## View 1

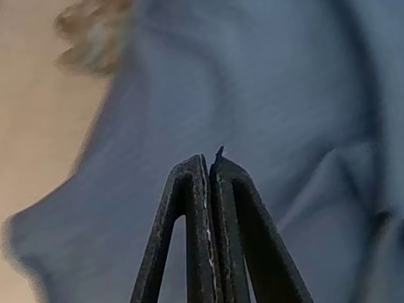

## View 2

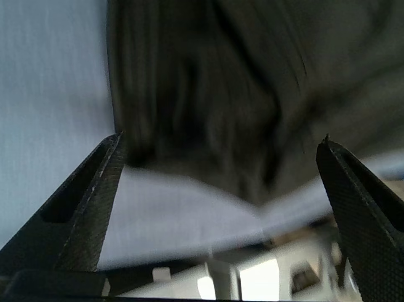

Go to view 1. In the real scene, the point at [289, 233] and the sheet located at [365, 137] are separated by 2.9 in, point to point.
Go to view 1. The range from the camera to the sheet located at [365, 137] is 12.0 in.
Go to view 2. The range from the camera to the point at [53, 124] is 5.3 in.
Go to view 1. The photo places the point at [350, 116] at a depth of 12.3 in.
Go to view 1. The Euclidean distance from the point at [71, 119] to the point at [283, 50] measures 34.3 in.
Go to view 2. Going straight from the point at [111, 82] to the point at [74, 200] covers 2.9 in.
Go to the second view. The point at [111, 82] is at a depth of 5.4 in.
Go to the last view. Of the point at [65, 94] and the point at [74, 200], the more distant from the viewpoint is the point at [65, 94].
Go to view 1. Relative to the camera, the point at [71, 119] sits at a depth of 44.6 in.
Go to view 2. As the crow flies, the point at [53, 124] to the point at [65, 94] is 0.6 in.
